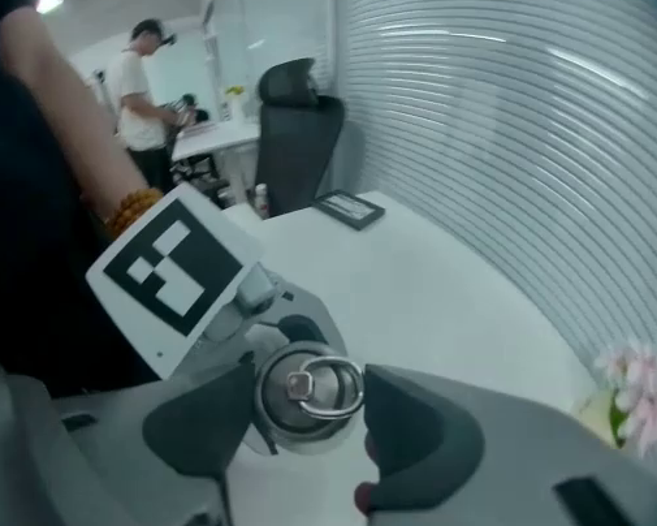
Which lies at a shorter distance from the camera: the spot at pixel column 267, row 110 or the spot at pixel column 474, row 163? the spot at pixel column 474, row 163
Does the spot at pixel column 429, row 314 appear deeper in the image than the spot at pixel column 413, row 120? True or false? false
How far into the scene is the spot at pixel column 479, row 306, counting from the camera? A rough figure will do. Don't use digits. twenty-nine centimetres
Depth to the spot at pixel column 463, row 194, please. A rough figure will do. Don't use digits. thirty-nine centimetres
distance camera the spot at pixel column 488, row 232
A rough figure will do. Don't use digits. thirty-seven centimetres
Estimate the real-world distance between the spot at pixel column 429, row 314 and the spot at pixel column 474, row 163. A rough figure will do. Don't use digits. thirty-three centimetres
